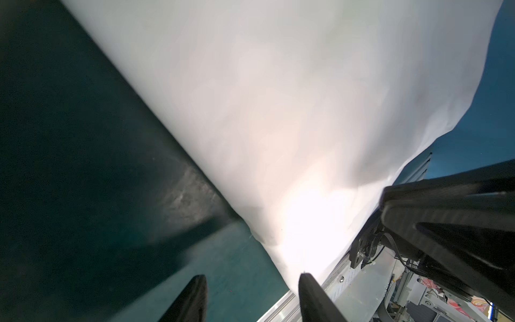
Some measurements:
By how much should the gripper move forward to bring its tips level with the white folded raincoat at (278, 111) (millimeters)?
Around 19 millimetres.
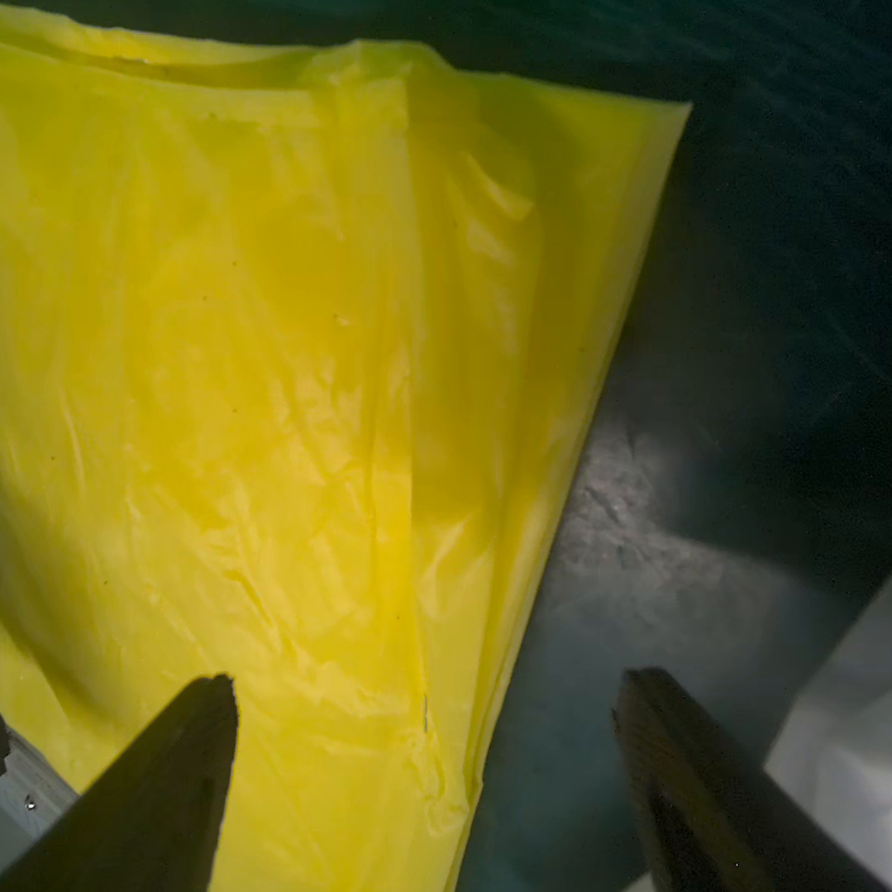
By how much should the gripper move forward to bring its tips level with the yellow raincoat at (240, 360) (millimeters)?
Around 57 millimetres.
